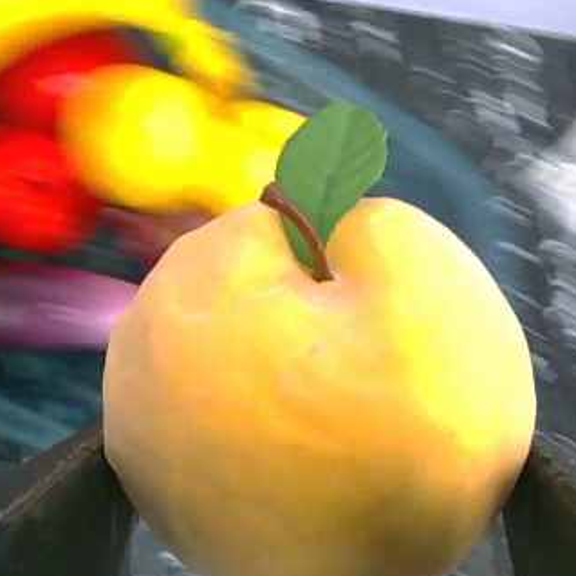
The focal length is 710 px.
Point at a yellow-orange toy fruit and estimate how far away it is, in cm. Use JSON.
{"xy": [320, 408], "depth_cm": 9.7}
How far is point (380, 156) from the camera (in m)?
0.112
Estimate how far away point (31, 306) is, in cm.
33.2
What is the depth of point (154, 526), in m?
0.120
